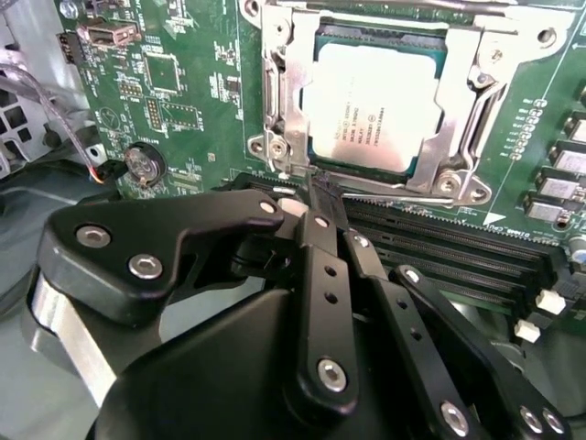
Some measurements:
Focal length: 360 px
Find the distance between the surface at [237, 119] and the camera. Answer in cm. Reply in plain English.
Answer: 15.6 cm, roughly.
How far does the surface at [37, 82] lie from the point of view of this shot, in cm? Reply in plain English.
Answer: It's about 20.0 cm away.
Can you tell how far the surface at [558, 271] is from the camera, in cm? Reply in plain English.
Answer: The camera is 12.9 cm from the surface at [558, 271].
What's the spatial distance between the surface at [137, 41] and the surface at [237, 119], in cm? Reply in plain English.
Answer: Best guess: 5.2 cm.
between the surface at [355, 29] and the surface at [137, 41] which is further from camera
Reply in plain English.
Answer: It's the surface at [137, 41].
